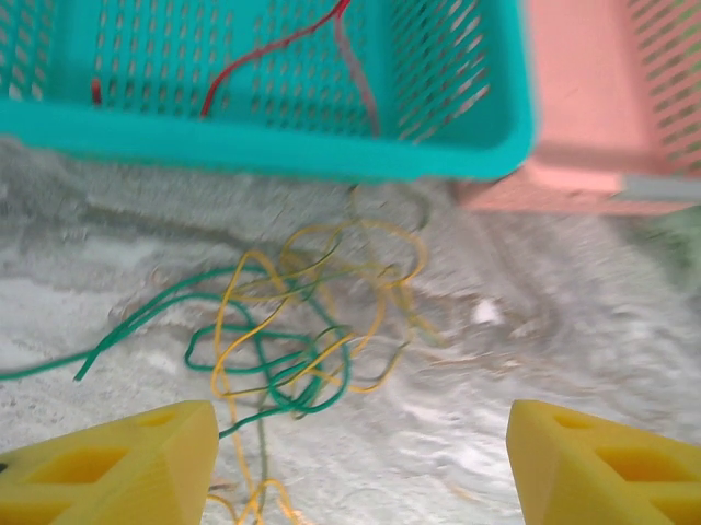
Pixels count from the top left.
Moving left or right — which one takes the gripper away from the teal basket @ <446, 65>? Answer in JSON.
=> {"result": "left"}
Would moving right or moving left take the gripper toward the pink basket @ <617, 60>? Answer in JSON.
=> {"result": "right"}
To reach the teal basket @ <446, 65>, which is stationary, would the pink basket @ <617, 60> move closer to the camera or farther from the camera? Answer in JSON.
=> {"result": "closer"}
